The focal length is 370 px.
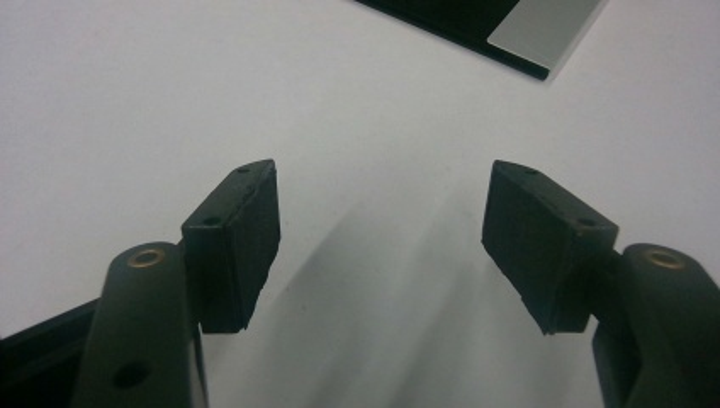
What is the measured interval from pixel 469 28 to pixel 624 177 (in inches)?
3.64

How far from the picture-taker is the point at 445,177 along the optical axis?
0.433ft

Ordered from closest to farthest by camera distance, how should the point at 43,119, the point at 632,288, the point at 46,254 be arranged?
the point at 632,288
the point at 46,254
the point at 43,119

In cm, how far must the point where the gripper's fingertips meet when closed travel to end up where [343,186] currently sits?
2.7

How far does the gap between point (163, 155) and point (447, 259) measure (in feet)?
0.37

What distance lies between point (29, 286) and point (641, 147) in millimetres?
216

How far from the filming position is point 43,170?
5.55 inches

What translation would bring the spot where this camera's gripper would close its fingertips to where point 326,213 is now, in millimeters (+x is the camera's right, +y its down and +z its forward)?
(-16, 8, 20)

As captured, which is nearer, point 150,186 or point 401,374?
point 401,374

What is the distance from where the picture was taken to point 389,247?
0.12 m

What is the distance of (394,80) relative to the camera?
0.511ft

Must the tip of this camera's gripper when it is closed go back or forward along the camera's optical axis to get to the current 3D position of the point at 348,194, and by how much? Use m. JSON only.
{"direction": "forward", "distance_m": 0.023}

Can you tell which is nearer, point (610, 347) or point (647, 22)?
point (610, 347)

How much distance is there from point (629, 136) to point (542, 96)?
3.5cm

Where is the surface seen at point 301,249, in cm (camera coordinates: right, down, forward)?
(-1.9, 1.5, 12.1)

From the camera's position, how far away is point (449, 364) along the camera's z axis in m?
0.10

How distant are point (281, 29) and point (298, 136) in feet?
0.22

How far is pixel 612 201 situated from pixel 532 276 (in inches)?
2.57

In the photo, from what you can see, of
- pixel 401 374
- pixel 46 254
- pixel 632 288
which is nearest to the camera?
pixel 632 288

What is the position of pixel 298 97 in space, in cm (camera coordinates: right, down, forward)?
(-2.6, -4.4, 15.4)

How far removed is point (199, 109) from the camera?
0.15 metres

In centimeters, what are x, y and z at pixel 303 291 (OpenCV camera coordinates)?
(-1.8, 2.7, 11.4)

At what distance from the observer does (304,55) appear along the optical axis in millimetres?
166

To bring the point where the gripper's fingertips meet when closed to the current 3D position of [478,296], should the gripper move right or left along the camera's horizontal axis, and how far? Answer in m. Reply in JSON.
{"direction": "right", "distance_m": 0.031}

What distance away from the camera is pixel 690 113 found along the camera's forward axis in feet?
0.46

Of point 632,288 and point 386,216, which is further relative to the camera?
point 386,216

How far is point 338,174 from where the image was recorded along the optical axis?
0.14m
